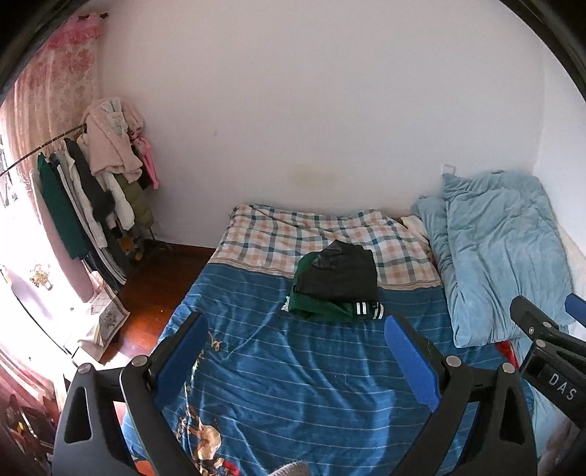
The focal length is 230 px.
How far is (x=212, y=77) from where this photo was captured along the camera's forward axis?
982 mm

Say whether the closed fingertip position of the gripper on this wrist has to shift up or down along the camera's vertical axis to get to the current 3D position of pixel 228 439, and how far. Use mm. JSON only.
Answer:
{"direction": "down", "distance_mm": 493}

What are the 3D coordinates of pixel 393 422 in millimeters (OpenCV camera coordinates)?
(307, 532, 499)

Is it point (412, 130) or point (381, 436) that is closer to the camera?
point (381, 436)

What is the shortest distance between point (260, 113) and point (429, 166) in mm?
1017

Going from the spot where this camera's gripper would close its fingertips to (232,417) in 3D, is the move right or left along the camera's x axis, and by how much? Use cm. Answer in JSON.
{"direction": "left", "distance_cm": 18.0}

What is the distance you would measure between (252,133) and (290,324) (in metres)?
1.064

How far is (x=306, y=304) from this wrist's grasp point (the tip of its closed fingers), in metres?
0.641

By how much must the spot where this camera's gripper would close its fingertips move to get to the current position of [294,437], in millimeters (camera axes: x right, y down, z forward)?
(0, 485, 341)

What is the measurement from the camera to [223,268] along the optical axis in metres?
1.027

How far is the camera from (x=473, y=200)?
100.6 cm

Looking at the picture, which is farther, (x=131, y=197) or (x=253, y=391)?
(x=131, y=197)

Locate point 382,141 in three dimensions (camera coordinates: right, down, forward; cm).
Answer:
(48.0, -59.7, 106.8)

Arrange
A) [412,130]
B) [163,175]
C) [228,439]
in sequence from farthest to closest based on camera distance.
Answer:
[163,175], [412,130], [228,439]

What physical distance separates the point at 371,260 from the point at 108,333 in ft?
5.246

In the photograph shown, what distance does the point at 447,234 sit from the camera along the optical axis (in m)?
1.047

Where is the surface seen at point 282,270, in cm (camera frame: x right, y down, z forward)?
(-5.2, 9.2, 104.1)

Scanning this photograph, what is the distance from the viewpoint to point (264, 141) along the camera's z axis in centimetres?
121.2

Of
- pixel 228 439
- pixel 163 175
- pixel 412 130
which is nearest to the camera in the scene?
pixel 228 439

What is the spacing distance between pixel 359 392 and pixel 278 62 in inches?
58.66

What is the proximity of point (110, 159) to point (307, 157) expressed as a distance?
1.312 metres

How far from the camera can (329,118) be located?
1.052 metres

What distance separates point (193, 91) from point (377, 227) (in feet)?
4.661

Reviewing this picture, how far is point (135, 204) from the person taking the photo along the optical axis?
129.8cm

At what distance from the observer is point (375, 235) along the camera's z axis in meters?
1.211

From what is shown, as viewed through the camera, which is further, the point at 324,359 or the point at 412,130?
the point at 412,130

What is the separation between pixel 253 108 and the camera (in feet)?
3.575
